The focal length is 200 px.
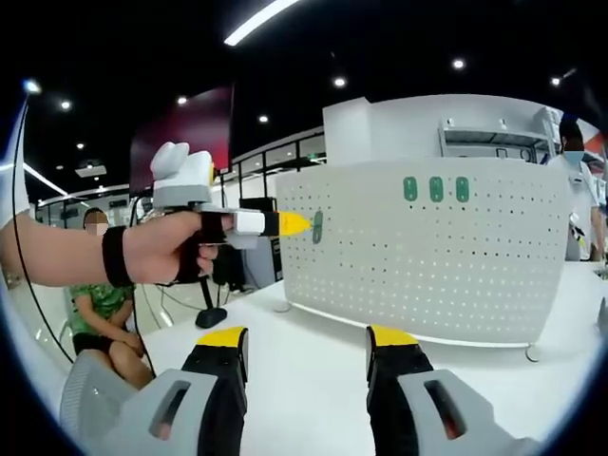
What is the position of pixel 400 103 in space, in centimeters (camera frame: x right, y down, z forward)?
(134.1, -189.8, 220.3)

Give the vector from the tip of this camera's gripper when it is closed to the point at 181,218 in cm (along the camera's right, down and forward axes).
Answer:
(-13.2, -7.1, 3.9)

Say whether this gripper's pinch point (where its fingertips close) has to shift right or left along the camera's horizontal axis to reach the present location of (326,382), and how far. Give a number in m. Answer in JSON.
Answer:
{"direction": "right", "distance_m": 0.022}

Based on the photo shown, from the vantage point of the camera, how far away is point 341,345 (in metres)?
0.377

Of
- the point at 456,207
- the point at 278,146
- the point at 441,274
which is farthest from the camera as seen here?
the point at 278,146

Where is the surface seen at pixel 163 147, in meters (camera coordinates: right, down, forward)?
(-0.154, -0.094, 0.160)

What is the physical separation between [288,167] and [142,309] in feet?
12.578

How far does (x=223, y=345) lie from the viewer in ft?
0.269

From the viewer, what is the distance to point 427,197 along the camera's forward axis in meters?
0.309

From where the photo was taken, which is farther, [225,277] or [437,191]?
[225,277]

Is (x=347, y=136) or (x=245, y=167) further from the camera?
(x=245, y=167)

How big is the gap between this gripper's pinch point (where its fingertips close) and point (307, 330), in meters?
0.362

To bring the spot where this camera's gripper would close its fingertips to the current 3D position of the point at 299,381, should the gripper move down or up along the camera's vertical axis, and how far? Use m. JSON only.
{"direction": "down", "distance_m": 0.200}

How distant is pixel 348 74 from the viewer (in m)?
2.167

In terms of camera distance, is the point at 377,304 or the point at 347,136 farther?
the point at 347,136

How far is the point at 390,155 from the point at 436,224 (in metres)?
2.593

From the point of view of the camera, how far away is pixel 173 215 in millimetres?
165

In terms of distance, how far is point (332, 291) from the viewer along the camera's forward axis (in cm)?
47.7

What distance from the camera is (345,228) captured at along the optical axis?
0.427 meters

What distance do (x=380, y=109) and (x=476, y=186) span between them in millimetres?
2901

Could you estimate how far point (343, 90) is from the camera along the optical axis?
8.439 ft

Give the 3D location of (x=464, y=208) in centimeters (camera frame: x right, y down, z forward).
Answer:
(27.3, -4.6, 27.0)

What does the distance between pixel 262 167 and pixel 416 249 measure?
191.84 inches

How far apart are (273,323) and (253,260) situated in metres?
2.080

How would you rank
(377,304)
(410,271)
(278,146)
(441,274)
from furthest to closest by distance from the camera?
(278,146) → (377,304) → (410,271) → (441,274)

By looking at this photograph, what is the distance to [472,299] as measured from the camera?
272 millimetres

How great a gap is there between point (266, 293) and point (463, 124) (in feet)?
9.634
